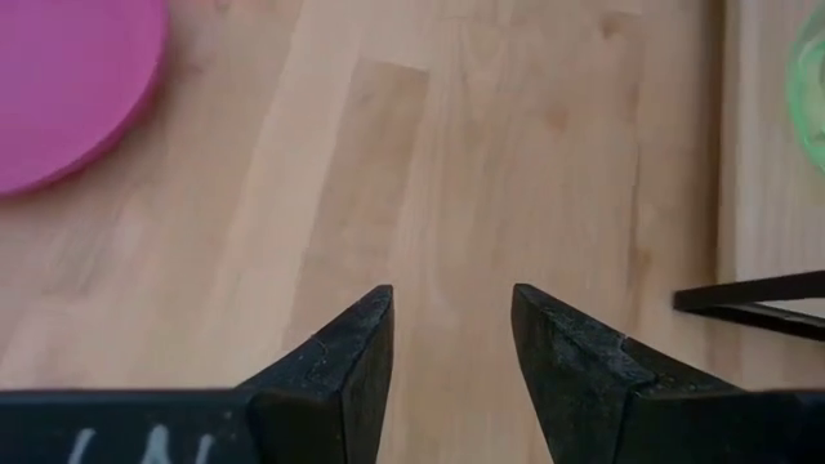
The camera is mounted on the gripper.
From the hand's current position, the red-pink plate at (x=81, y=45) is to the left.
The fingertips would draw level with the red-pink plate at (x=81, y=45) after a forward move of 18.6 cm.
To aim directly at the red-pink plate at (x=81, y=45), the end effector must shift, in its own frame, up.
